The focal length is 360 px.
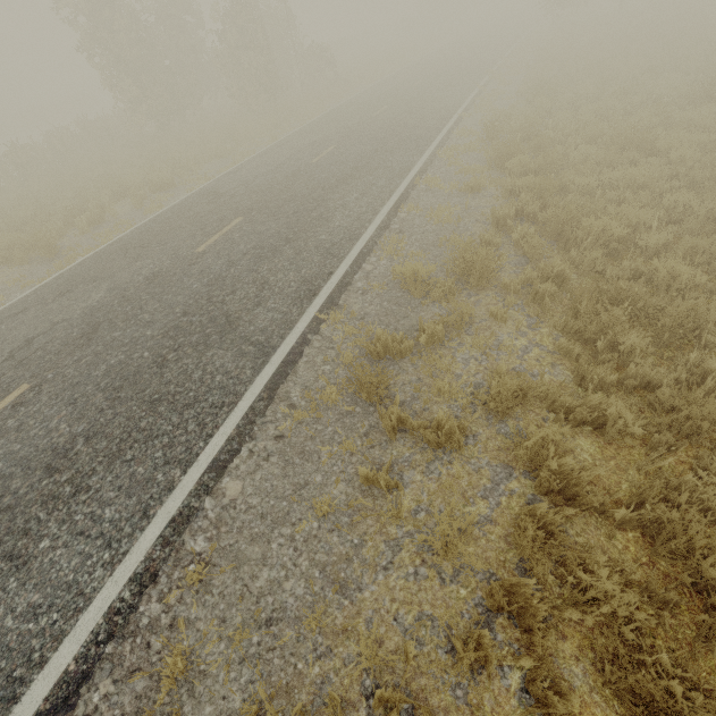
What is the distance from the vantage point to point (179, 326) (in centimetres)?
610

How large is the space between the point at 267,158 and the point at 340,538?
45.5 ft

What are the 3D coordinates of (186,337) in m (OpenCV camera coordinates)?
(-2.78, -0.33, 5.86)

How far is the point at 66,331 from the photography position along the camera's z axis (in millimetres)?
6516

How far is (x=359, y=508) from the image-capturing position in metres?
3.67

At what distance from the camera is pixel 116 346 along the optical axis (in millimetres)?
5931

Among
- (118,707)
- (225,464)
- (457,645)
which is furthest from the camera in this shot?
(225,464)

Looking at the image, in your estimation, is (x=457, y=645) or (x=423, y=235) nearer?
(x=457, y=645)

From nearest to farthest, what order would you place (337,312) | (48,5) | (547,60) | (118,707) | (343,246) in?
(118,707), (337,312), (343,246), (547,60), (48,5)

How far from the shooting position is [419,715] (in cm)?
256

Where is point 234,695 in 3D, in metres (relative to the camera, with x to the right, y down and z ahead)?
(-0.95, 2.57, 2.78)

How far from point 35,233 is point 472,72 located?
21.9 metres

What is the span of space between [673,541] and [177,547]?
4.38 meters

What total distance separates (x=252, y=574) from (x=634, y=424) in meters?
4.09

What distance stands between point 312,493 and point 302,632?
1.20 meters

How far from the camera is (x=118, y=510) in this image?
3859mm

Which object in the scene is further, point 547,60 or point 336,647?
point 547,60

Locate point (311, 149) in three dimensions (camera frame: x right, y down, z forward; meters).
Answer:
(-1.70, -7.58, 13.13)

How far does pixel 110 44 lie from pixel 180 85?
12.1ft

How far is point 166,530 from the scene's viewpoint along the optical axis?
3.68 metres

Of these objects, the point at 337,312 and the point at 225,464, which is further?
the point at 337,312

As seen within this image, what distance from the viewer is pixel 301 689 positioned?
275 centimetres
